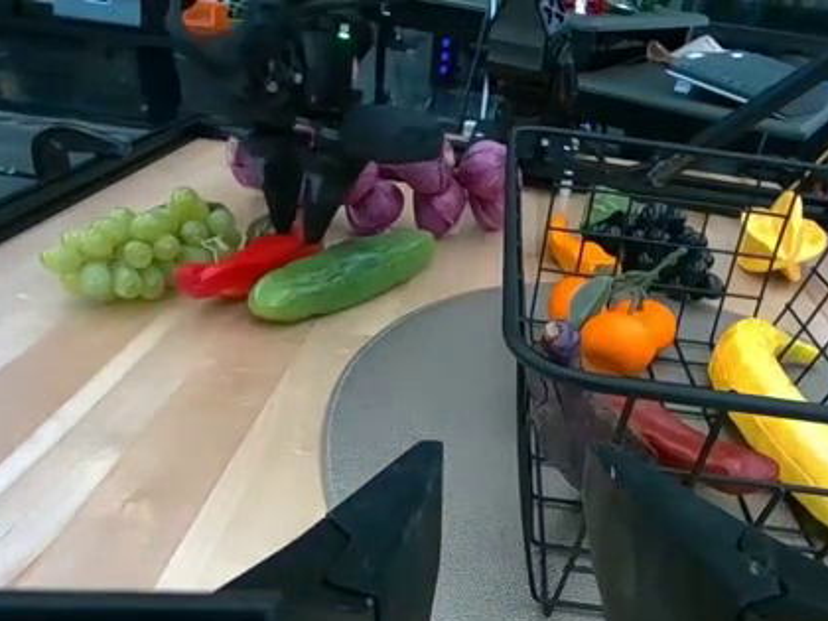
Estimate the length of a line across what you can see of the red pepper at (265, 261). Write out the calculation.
Physical span ≈ 10.0 cm
Edge pixels: (182, 293), (314, 243)
Apparent span = √((314 - 182)² + (293 - 243)²) = 141 px
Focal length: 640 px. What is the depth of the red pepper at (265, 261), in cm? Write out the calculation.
Distance from the camera = focal length · physical span / apparent span = 640 · 10.0 / 141 = 45.4 cm
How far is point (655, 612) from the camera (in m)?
0.076
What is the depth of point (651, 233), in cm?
51.1
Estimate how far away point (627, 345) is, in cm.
37.5
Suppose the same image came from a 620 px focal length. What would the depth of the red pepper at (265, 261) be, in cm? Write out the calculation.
Distance from the camera = focal length · physical span / apparent span = 620 · 10.0 / 141 = 44.0 cm
